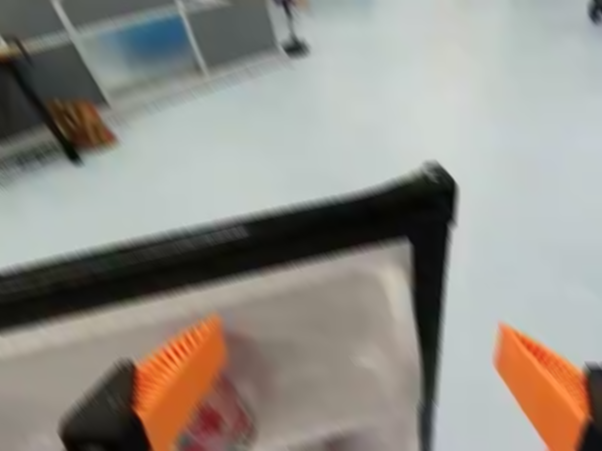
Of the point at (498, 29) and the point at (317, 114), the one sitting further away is the point at (498, 29).
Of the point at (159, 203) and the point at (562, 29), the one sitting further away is the point at (562, 29).
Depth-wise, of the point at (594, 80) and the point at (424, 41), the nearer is the point at (594, 80).
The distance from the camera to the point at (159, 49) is 3.40 m.
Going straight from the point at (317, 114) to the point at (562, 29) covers 2.99 m.
